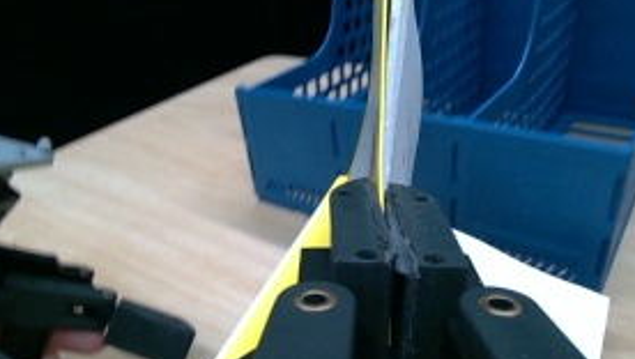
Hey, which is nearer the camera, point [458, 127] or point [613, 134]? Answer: point [458, 127]
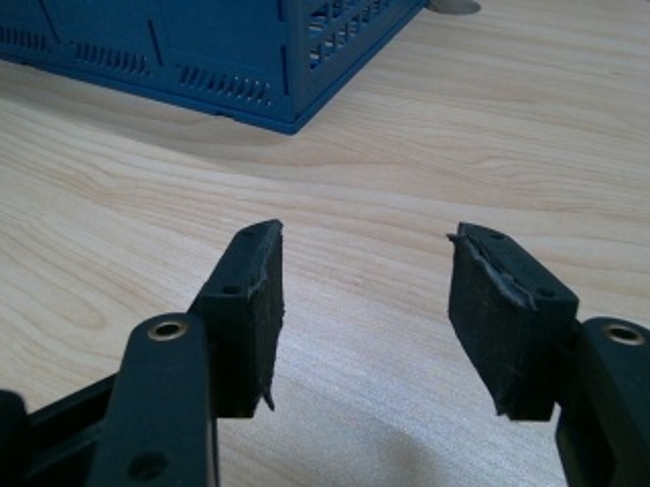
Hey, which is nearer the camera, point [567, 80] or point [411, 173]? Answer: point [411, 173]
